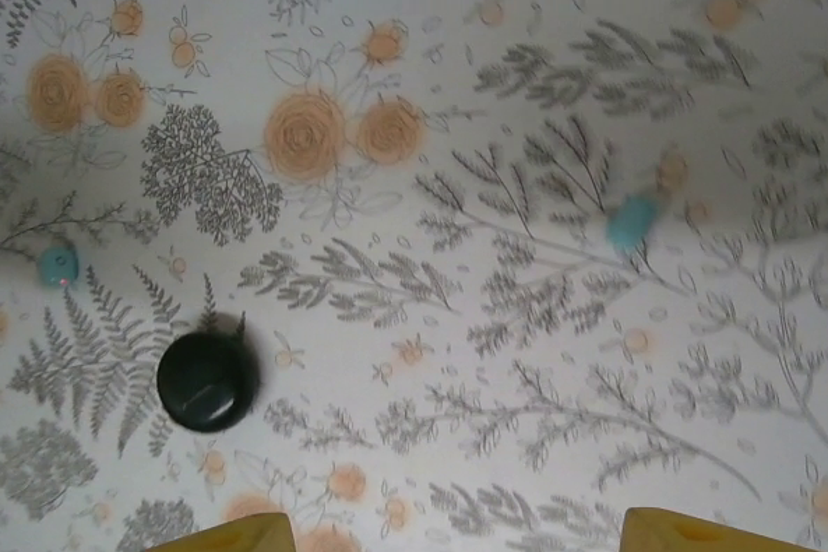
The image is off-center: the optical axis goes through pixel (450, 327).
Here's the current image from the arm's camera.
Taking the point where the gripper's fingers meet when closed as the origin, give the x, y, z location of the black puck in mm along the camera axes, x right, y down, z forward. (-112, -12, 154)
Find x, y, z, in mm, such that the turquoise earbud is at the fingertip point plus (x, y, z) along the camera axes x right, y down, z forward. (69, -76, 112)
